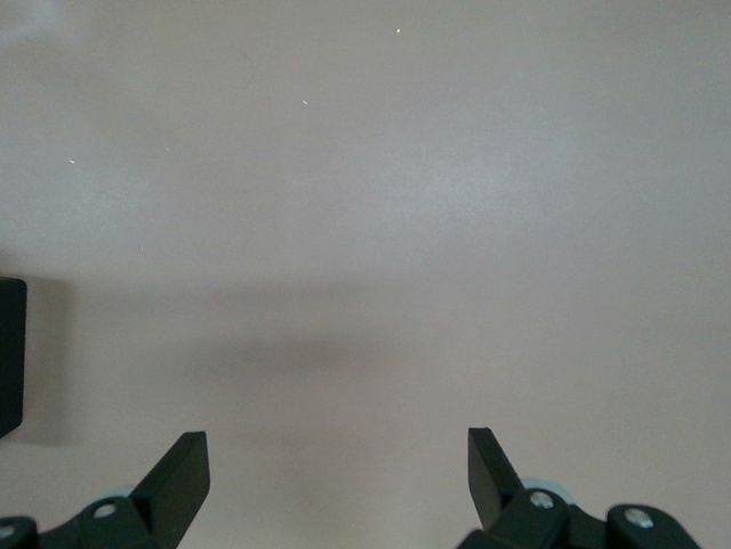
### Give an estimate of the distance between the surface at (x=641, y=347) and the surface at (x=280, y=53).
0.633 meters.

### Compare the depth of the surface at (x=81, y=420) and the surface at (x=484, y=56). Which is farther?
The surface at (x=81, y=420).

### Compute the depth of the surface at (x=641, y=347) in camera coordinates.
0.606 meters.

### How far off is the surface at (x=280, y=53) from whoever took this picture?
0.586 meters.

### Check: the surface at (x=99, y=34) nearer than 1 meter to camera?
Yes.

